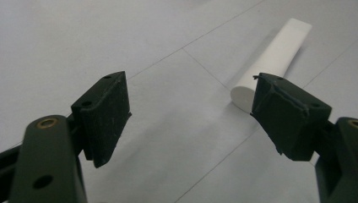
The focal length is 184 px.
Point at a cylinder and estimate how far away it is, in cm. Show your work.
Position in the image: (273, 55)
Opposite edges: (260, 54), (283, 74)
Size in pixels = sqrt((283 - 260)^2 + (74 - 54)^2) = 30 px
Real size: about 2.1 cm
Depth = focal length * real size / size in pixels = 184 * 2.1 / 30 = 12.9 cm
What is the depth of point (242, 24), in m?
0.18
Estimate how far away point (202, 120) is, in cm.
12.9
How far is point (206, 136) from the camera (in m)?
0.12
